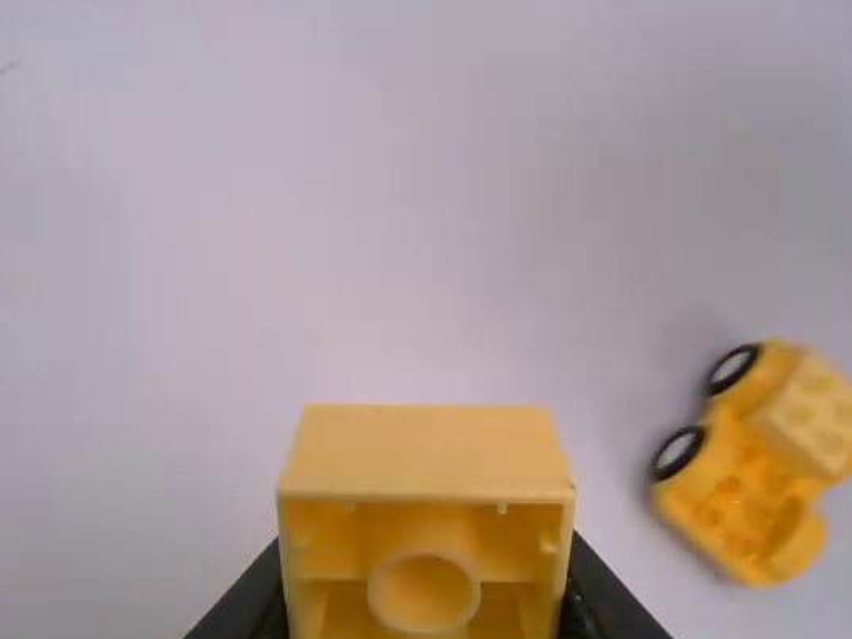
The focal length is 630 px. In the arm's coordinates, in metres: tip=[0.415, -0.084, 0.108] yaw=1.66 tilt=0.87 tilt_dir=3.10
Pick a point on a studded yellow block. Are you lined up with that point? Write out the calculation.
Studded yellow block: at (815, 417)
Where the gripper would land if lowered vertically: (423, 554)
Error right in the picture ≈ 0.166 m
Error up in the picture ≈ 0.054 m
Picture right, in the arm's axes = (cos(yaw), sin(yaw)) = (cos(1.66), sin(1.66)) = (-0.089, 0.996)
Picture up, in the arm's axes = (-sin(yaw), cos(yaw)) = (-0.996, -0.089)
Move = error right · picture right + error up · picture up = 0.166 · (-0.089, 0.996) + 0.054 · (-0.996, -0.089) = (-0.069, 0.161) m
Goal = tip + move = (0.415, -0.084) + (-0.069, 0.161) = (0.346, 0.077) m
Distance to move = √((-0.069)² + 0.161²) = 0.175 m
Lined up (within 0.02 m)? 0.175 ≥ 0.02, so no
